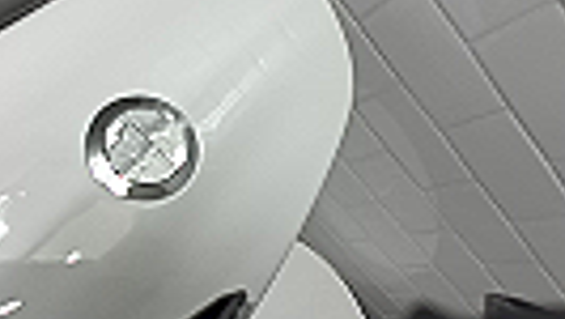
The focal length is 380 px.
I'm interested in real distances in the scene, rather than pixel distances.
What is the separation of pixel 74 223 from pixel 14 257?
0.085 ft

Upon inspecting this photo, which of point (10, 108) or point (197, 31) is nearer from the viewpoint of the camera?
point (10, 108)

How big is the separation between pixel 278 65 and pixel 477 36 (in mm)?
193

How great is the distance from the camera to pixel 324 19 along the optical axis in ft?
1.048

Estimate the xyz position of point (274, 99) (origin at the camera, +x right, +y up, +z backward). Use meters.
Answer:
(-0.006, 0.041, -0.266)

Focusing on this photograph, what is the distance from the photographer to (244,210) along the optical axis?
0.759 feet

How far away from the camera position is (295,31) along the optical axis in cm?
29.5

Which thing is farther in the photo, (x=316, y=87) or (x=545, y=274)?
(x=545, y=274)

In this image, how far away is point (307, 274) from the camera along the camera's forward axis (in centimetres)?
71.3

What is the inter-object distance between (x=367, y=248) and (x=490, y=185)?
285 mm

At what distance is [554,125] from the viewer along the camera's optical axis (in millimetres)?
351

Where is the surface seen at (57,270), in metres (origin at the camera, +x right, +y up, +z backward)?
(-0.101, -0.050, -0.174)

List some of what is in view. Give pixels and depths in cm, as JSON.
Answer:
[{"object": "lid", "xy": [307, 304], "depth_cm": 69.9}, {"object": "flush button", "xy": [142, 146], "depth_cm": 20.7}]

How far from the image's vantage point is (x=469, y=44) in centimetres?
34.5

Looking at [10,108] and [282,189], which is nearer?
[10,108]

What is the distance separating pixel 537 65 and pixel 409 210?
0.895 feet

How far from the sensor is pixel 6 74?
18.4cm

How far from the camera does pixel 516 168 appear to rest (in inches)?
15.89
